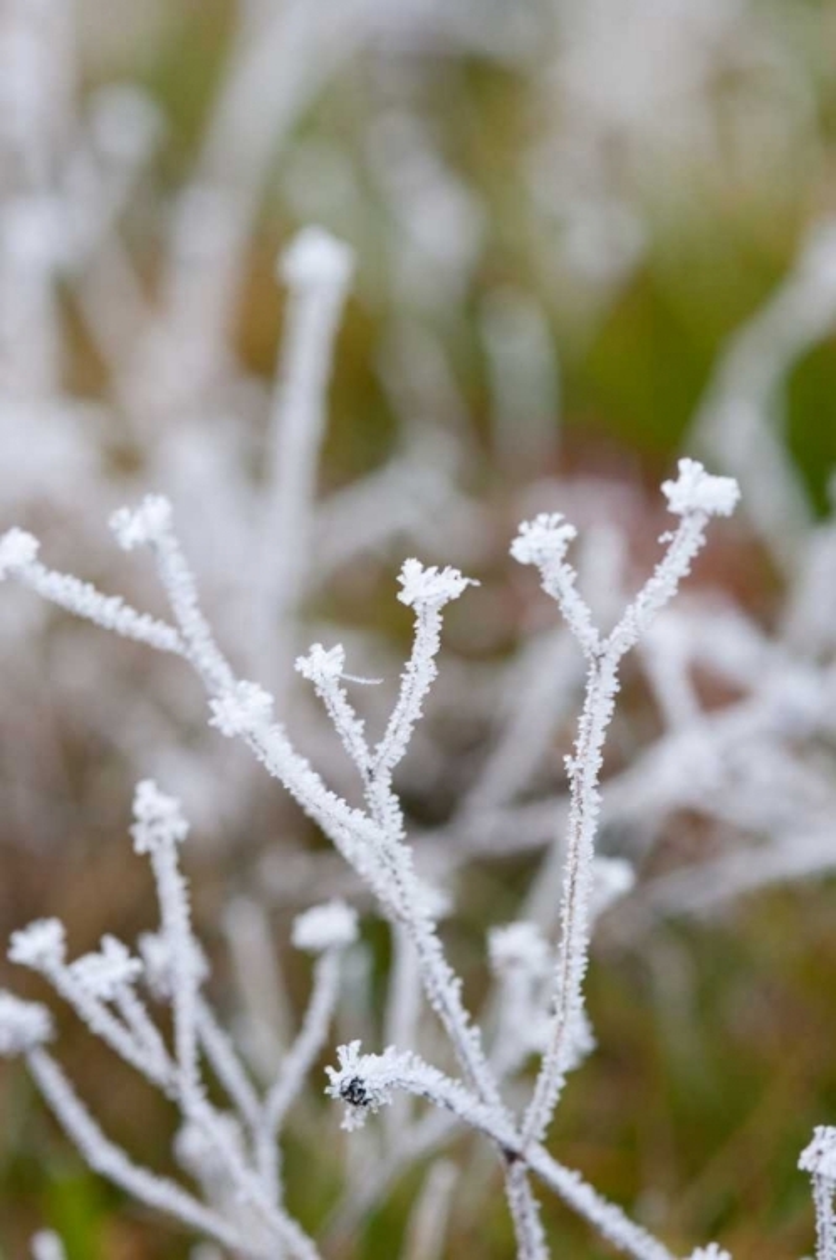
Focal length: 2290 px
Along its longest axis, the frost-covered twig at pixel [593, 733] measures 0.05 meters.
